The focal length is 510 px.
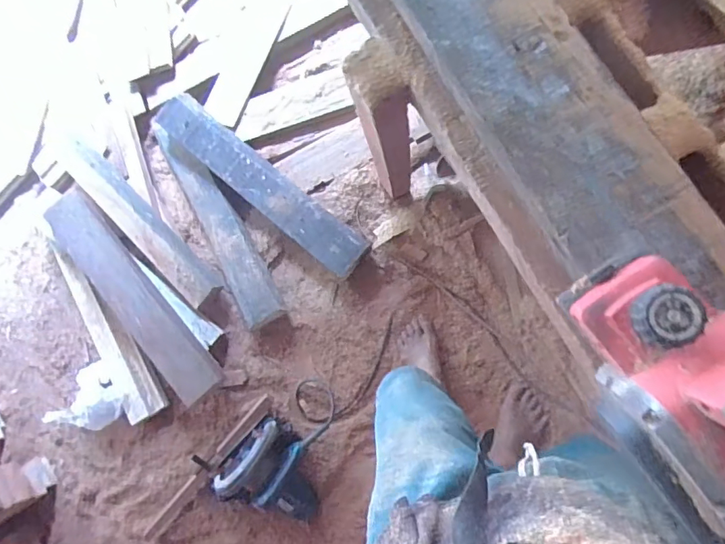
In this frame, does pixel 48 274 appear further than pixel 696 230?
Yes

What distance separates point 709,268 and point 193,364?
1.03 metres

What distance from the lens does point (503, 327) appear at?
115.9 cm

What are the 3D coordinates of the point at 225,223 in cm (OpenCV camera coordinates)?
(-32.1, -11.3, 119.0)

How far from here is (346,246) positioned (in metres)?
1.14

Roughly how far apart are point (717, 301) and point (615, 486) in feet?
0.74

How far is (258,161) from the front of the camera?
45.65 inches

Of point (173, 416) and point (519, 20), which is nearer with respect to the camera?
point (519, 20)

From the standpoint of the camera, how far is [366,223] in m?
1.19

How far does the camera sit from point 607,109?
0.42m

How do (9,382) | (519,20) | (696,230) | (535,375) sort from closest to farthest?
(696,230), (519,20), (535,375), (9,382)

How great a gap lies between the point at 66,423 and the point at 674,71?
1532mm

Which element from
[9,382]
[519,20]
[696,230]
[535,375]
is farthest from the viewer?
[9,382]

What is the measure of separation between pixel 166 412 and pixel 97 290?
33.4 cm

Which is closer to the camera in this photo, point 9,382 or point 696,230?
point 696,230

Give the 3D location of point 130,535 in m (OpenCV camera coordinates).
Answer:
(-0.567, 0.644, 1.238)

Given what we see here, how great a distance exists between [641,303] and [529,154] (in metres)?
0.17

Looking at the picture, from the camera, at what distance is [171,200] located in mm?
1263

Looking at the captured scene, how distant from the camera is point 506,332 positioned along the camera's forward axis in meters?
1.16

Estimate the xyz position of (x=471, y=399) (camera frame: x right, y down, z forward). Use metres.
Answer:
(0.257, 0.301, 1.196)

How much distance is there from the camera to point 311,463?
3.896ft

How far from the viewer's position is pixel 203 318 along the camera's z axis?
3.997 feet

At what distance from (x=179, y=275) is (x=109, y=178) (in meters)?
0.28
